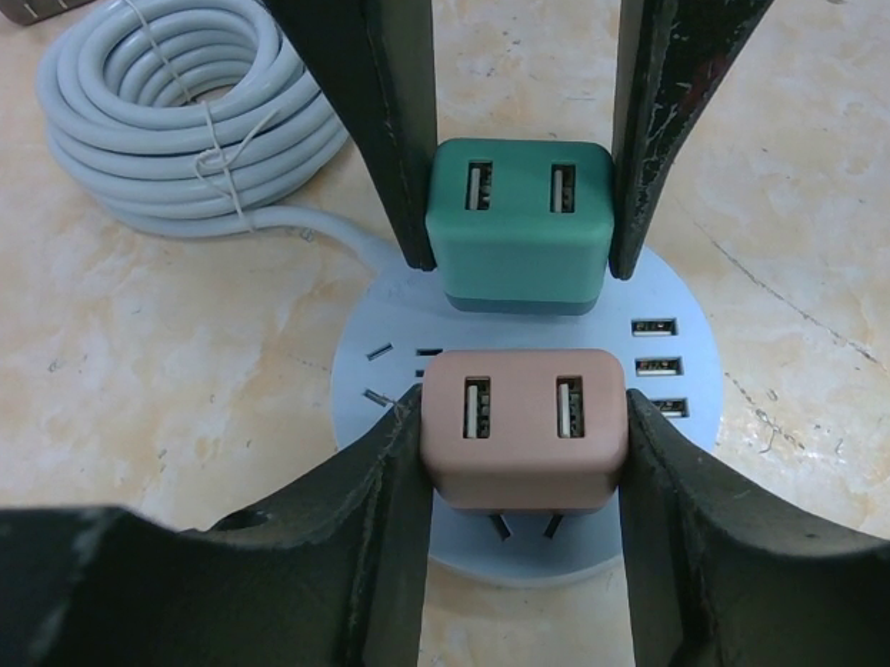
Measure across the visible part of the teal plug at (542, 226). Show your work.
Actual size ≈ 3.9 cm
Edges: (426, 223), (611, 229)
Apparent size = sqrt((611 - 426)^2 + (229 - 223)^2) = 185 px
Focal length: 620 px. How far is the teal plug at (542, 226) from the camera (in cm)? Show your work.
Distance = focal length * actual size / apparent size = 620 * 3.9 / 185 = 13.1 cm
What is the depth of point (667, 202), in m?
0.227
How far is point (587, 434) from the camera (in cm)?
11.5
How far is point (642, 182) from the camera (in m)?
0.119
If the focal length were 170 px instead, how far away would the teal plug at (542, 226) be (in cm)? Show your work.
Distance = focal length * actual size / apparent size = 170 * 3.9 / 185 = 3.6 cm
